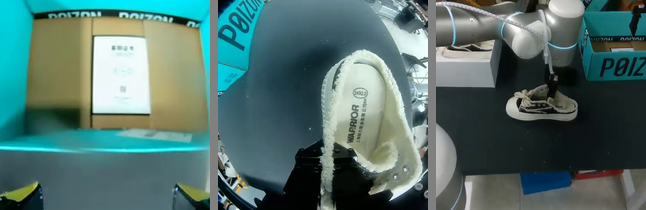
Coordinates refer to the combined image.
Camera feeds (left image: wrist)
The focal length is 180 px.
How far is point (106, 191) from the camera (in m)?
0.349
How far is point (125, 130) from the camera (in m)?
0.337
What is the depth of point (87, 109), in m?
0.346
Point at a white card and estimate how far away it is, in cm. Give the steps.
Pixel: (119, 75)
Endpoints: (92, 75), (148, 75)
Size in the image = 148 - 92 = 56 px
Actual size: about 11.2 cm
Depth = focal length * actual size / size in the image = 180 * 11.2 / 56 = 36.0 cm
